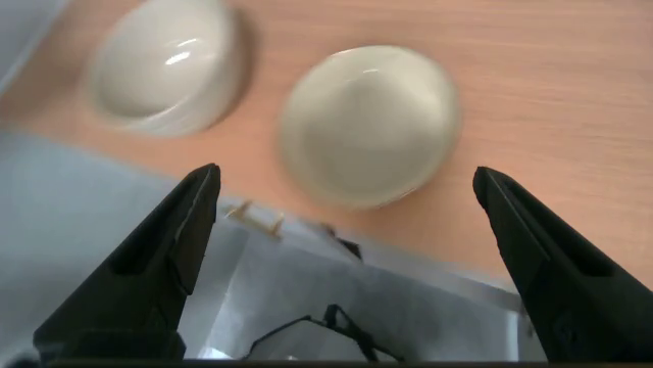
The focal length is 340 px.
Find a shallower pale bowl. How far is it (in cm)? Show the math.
Location: (368, 122)
Edges: (278, 143), (458, 110)
Size in pixels = sqrt((458 - 278)^2 + (143 - 110)^2) = 183 px
Real size: about 16.6 cm
Distance = focal length * real size / size in pixels = 340 * 16.6 / 183 = 30.8 cm
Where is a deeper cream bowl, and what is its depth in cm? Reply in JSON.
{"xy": [163, 66], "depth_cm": 38.0}
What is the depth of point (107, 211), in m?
0.646
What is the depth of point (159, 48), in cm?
38.0
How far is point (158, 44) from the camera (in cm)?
37.9
